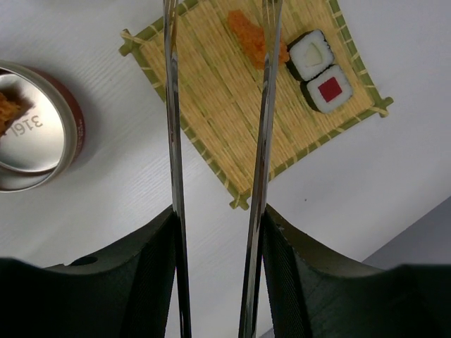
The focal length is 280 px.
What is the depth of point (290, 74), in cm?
30.9
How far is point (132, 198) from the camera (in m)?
0.325
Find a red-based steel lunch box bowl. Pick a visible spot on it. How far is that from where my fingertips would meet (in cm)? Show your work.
Where the fingertips would meet: pixel (218, 208), depth ≈ 14.9 cm
Red-based steel lunch box bowl: pixel (43, 142), depth ≈ 28.2 cm
Forward = object depth - fingertip depth = 28.2 - 14.9 = 13.3 cm
Right of the fingertips ≈ -18.4 cm
Down from the fingertips ≈ -5.0 cm
Distance = √(forward² + right² + down²) = √(13.3² + (-18.4)² + (-5.0)²) = 23.2 cm
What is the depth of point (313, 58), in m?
0.284
